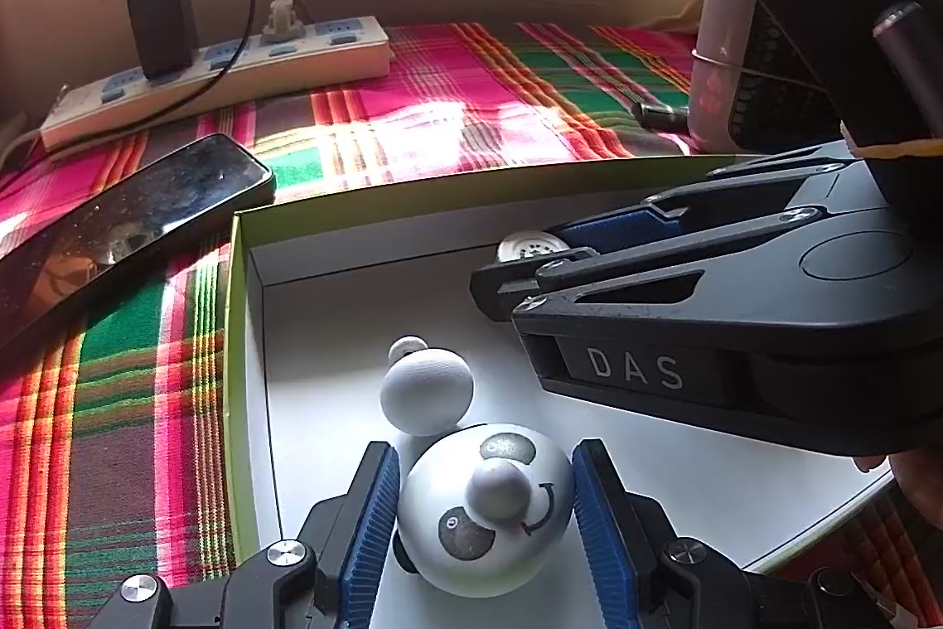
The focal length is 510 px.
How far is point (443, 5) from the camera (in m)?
0.429
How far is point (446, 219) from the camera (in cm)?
17.9
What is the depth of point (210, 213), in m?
0.192
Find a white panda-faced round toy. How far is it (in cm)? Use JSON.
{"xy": [485, 504], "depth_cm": 10.0}
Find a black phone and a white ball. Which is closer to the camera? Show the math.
Black phone: at (181, 196), depth ≈ 19.7 cm
White ball: at (430, 384), depth ≈ 13.1 cm
Compare the depths: 13.1 < 19.7
Closer: white ball
